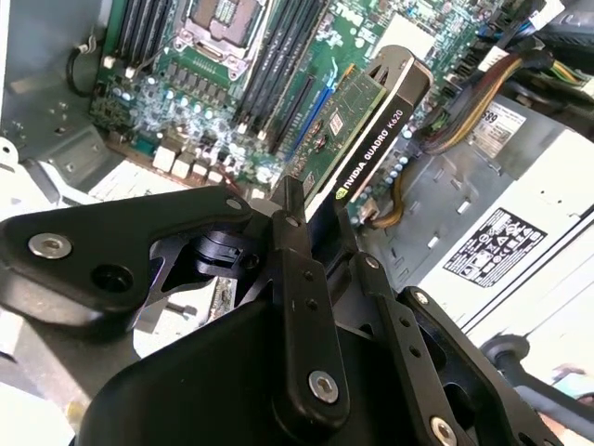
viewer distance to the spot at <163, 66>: 354 millimeters
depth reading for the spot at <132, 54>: 346 millimeters
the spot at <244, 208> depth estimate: 113 millimeters
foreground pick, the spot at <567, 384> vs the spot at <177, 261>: the spot at <177, 261>
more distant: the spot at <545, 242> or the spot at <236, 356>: the spot at <545, 242>
